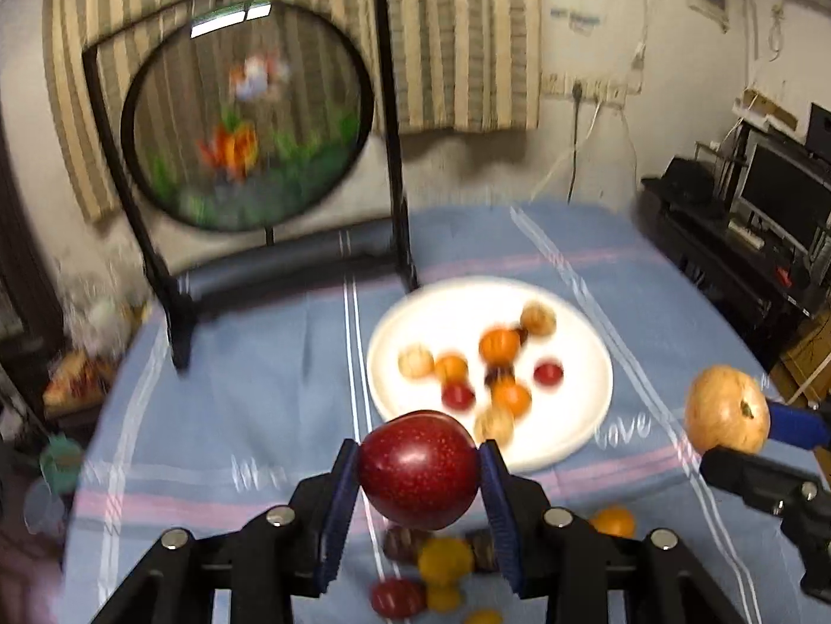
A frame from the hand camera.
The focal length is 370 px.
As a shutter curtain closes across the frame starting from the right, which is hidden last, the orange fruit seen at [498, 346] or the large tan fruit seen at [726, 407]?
the orange fruit
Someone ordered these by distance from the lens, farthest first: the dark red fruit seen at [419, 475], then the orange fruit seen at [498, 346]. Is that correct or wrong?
wrong
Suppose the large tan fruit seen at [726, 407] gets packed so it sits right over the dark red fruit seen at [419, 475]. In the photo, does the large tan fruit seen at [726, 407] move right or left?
left
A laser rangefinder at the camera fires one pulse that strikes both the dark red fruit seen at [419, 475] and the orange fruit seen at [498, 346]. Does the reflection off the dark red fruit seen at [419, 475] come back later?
no
